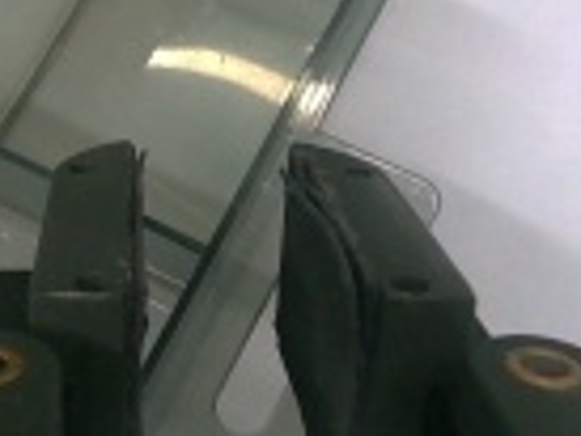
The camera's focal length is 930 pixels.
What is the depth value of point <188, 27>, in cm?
15.6 centimeters

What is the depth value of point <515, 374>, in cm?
7.3 centimeters

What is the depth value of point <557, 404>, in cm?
7.0 centimeters

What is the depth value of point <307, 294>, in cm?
9.1 centimeters

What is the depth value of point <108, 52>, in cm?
15.4 centimeters

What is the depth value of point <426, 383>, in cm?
7.7 centimeters

